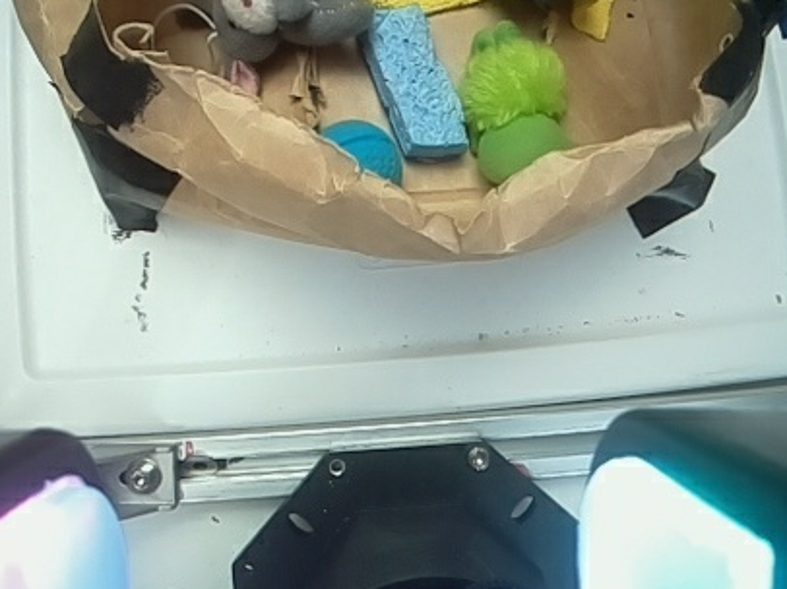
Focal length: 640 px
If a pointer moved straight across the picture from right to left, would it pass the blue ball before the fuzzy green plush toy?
no
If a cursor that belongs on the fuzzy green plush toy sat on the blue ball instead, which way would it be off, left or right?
left
